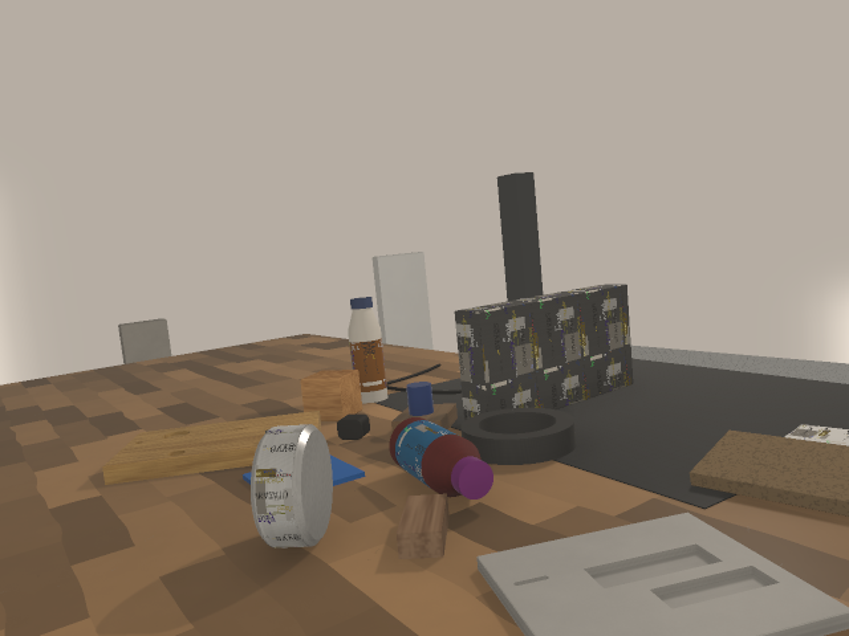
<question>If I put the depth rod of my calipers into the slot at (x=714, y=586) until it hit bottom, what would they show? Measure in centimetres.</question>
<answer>0.5</answer>
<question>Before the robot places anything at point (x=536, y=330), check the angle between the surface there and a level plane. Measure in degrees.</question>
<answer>90</answer>
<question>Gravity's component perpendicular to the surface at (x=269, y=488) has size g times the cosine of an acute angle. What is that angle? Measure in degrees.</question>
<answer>72</answer>
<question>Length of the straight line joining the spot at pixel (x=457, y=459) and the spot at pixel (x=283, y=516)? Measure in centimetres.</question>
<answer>14.3</answer>
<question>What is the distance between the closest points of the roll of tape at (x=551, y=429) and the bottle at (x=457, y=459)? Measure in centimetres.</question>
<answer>2.7</answer>
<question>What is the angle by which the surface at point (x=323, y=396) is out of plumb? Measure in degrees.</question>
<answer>0</answer>
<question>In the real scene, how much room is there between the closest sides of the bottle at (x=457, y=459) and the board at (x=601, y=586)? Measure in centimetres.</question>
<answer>8.5</answer>
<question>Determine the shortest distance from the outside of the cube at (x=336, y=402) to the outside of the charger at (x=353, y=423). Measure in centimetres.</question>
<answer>4.8</answer>
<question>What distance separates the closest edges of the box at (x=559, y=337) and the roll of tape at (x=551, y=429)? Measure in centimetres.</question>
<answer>0.7</answer>
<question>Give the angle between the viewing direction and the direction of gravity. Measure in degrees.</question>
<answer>84</answer>
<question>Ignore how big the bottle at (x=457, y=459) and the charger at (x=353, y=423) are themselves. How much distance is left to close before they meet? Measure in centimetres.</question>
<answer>12.7</answer>
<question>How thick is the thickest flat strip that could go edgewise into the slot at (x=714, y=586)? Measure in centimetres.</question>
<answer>2.1</answer>
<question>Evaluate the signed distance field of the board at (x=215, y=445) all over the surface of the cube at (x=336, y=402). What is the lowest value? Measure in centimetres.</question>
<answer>1.6</answer>
